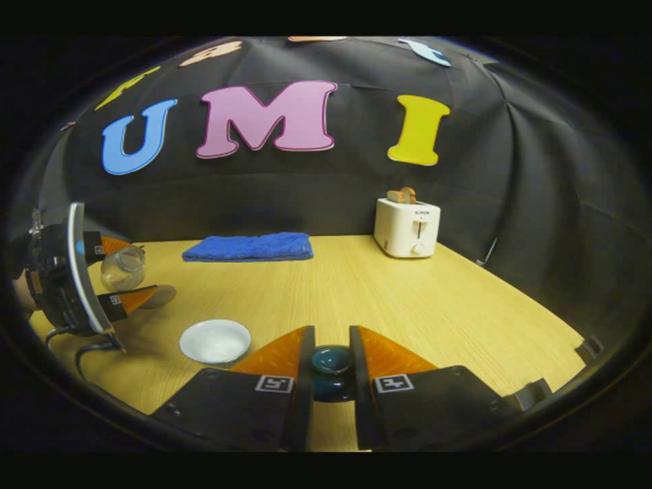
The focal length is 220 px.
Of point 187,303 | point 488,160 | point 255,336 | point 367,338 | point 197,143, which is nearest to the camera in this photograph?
point 367,338

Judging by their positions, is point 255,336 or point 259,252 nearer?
point 255,336

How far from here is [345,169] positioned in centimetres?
62.4

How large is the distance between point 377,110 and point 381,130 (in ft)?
0.26

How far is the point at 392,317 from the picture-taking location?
31.5cm

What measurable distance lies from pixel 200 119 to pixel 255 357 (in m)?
0.72

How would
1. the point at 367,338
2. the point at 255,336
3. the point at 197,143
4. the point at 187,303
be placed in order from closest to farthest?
the point at 367,338
the point at 255,336
the point at 187,303
the point at 197,143

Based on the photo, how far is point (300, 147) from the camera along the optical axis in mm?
569

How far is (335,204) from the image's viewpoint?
686 millimetres

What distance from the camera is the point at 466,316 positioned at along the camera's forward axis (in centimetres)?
29.3

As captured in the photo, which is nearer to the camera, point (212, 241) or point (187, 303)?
point (187, 303)

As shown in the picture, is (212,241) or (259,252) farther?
(212,241)

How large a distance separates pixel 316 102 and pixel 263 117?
0.16 metres

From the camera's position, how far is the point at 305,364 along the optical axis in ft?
0.29

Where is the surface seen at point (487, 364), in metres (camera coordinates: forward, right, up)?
(0.181, 0.211, -0.176)

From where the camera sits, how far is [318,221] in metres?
0.71

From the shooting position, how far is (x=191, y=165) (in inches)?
21.52

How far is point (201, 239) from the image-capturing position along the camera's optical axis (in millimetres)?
686

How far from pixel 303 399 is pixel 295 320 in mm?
267

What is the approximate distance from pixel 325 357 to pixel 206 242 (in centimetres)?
65.6

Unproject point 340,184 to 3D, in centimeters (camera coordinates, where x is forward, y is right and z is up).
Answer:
(64.9, 4.5, 21.1)

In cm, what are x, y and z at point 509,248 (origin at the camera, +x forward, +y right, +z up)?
(62.0, 71.2, -1.3)

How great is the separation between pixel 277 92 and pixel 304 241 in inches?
21.21
